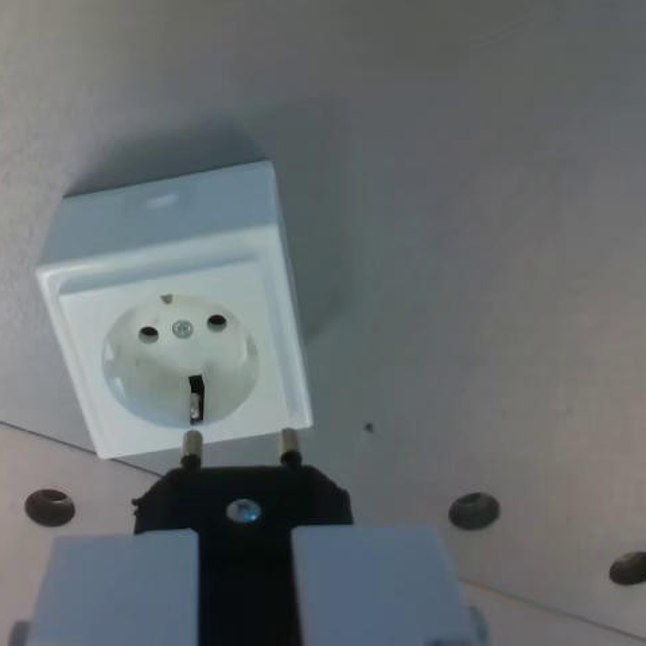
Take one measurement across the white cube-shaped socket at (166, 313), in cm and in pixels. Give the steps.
Physical span ≈ 6.0 cm
Endpoints: (56, 332), (292, 293)
Span in pixels = sqrt((292 - 56)^2 + (332 - 293)^2) = 239 px
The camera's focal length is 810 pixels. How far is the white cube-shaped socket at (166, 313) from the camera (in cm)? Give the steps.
Distance = focal length * physical span / span in pixels = 810 * 6.0 / 239 = 20.3 cm
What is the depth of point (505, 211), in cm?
23.9
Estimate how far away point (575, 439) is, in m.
0.28
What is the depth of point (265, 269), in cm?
19.5
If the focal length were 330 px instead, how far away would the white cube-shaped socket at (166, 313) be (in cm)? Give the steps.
Distance = focal length * physical span / span in pixels = 330 * 6.0 / 239 = 8.3 cm
